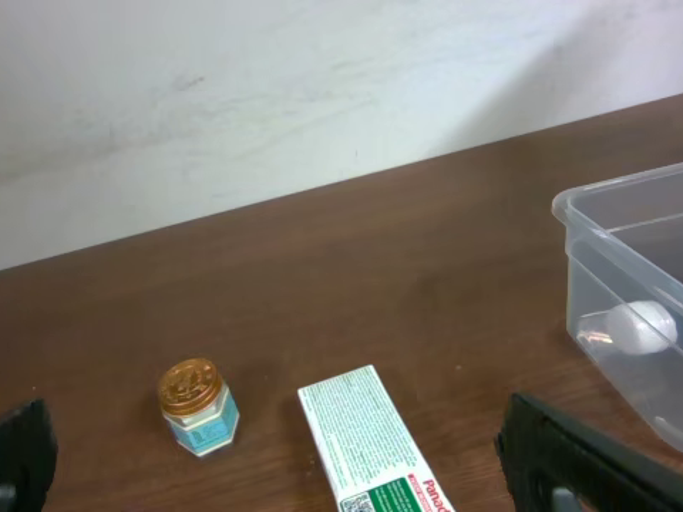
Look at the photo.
If you compare how far the small gold-lidded jar and the container near <648, 221> are from the gripper's fingertips, which one is farther? The container
Moving the box near <383, 481> toward the container near <648, 221>: is that a move to the left or to the right in this view? Right
For the container near <648, 221> to reach the box near <383, 481>, which vertical direction in the image does it need to move? Down
Would the gripper's fingertips stop short of the box near <383, 481> on a forward move of 0.04 meters? (Y/N) Y
